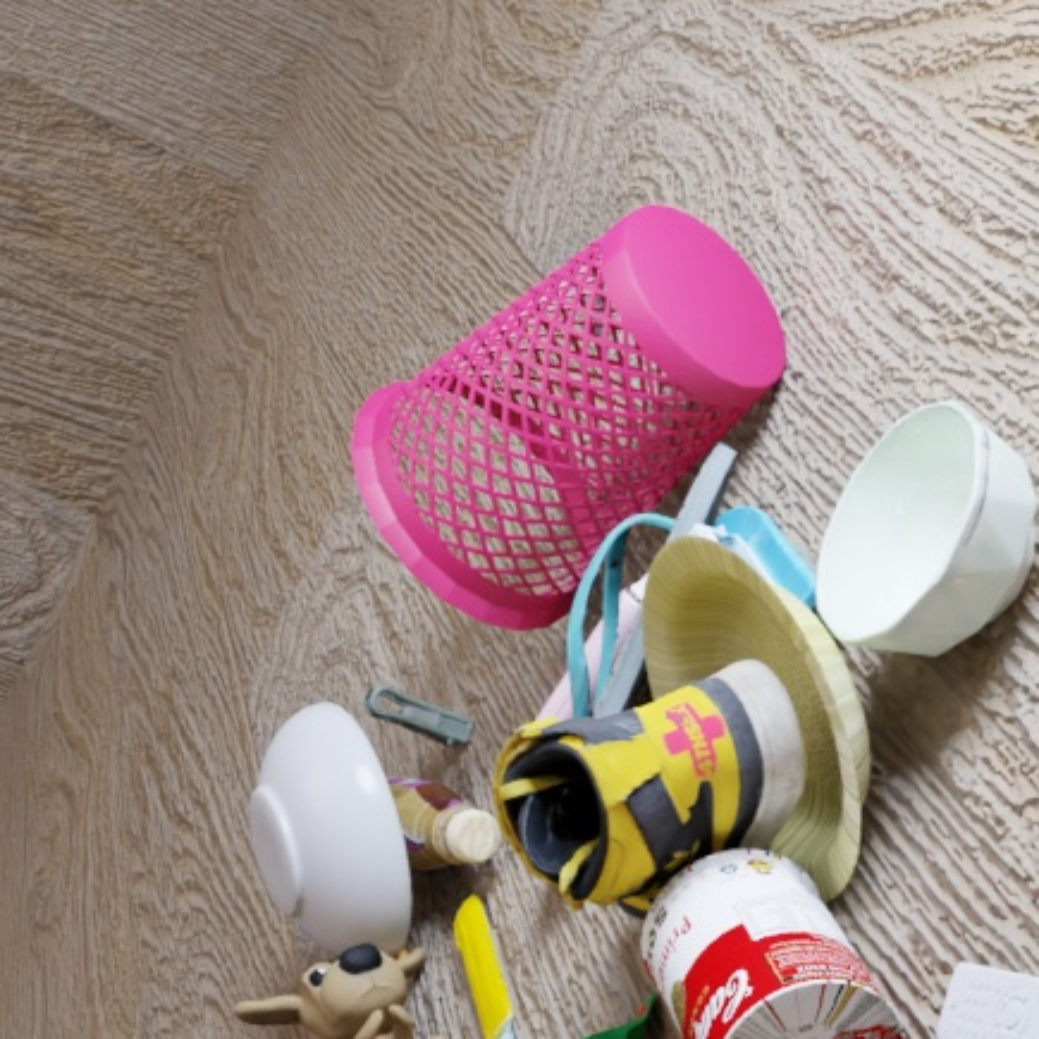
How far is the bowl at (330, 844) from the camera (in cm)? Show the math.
Edges: (317, 701), (388, 951)
Physical size ≈ 17.1 cm
Size in the image = sqrt((388 - 317)^2 + (951 - 701)^2) = 260 px
Focal length ≈ 2190 px
Depth = focal length * physical size / size in the image = 2190 * 17.1 / 260 = 144.0 cm
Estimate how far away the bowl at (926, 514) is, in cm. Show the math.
Edges: (930, 403), (930, 657)
Physical size ≈ 11.5 cm
Size in the image = 657 - 403 = 254 px
Depth = focal length * physical size / size in the image = 2190 * 11.5 / 254 = 99.2 cm
